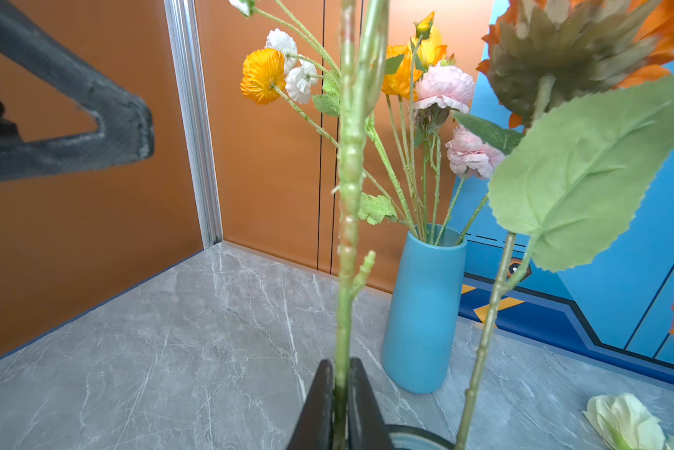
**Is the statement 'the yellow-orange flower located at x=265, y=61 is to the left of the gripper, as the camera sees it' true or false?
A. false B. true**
B.

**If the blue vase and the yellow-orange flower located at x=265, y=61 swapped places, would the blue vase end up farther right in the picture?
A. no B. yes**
A.

